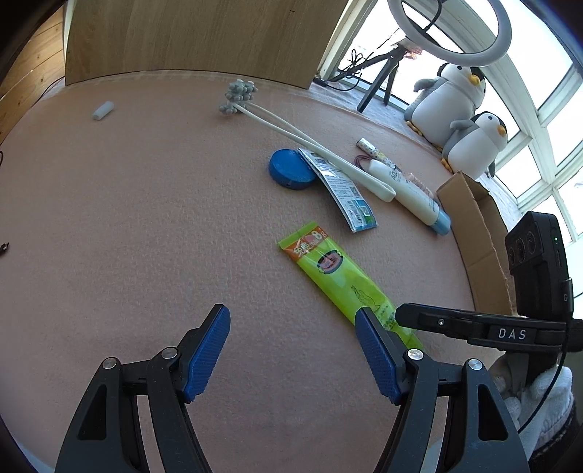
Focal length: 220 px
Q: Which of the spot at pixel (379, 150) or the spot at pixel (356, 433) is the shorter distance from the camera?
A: The spot at pixel (356, 433).
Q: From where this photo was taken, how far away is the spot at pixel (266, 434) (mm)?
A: 117 millimetres.
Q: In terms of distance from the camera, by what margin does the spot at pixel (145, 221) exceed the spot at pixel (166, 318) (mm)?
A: 23 millimetres.
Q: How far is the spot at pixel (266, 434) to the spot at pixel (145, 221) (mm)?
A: 189 millimetres.
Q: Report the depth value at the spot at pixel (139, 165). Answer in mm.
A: 173 millimetres.
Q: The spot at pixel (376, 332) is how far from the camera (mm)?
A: 89 millimetres.
